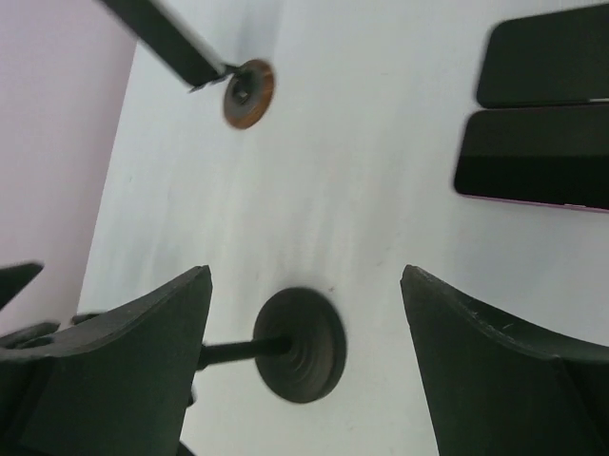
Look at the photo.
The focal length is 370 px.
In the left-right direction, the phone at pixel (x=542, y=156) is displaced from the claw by 16.6 cm to the right.
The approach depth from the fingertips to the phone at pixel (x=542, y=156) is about 12.3 cm.
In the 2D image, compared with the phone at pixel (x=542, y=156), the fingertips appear lower.
